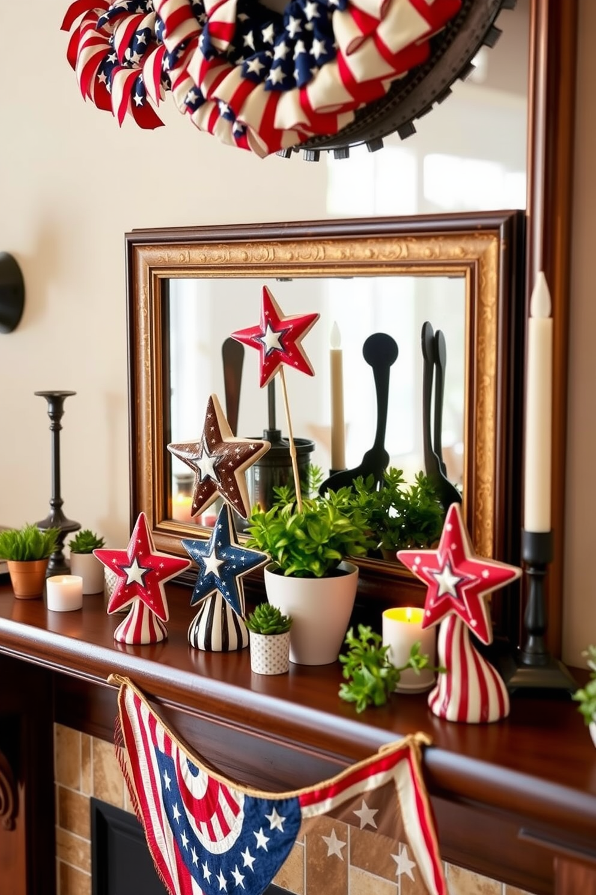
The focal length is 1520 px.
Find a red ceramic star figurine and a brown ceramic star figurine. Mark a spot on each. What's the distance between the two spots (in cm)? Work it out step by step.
Red ceramic star figurine: pixel (456, 622), depth ≈ 137.0 cm
Brown ceramic star figurine: pixel (219, 462), depth ≈ 155.2 cm
Gap across the image ≈ 26.5 cm
Depth gap = 155.2 − 137.0 = 18.2 cm
Distance = √(gap across the image² + depth gap²) = √(26.5² + 18.2²) = 32.1 cm
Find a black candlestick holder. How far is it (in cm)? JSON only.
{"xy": [55, 498], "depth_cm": 181.0}
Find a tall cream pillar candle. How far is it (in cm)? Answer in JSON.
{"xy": [538, 411], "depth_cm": 134.8}
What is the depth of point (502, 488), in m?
1.444
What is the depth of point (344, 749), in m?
1.366
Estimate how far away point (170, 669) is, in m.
1.495
